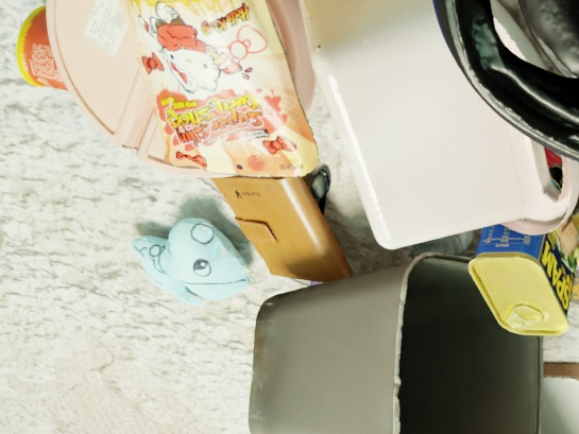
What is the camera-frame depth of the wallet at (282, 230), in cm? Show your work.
Edges: (213, 178), (352, 273)
Real size across the view ~ 16.1 cm
Apparent size = sqrt((352 - 213)**2 + (273 - 178)**2) = 168 px
Focal length ~ 970 px
Distance from the camera = focal length * real size / apparent size = 970 * 16.1 / 168 = 93.0 cm
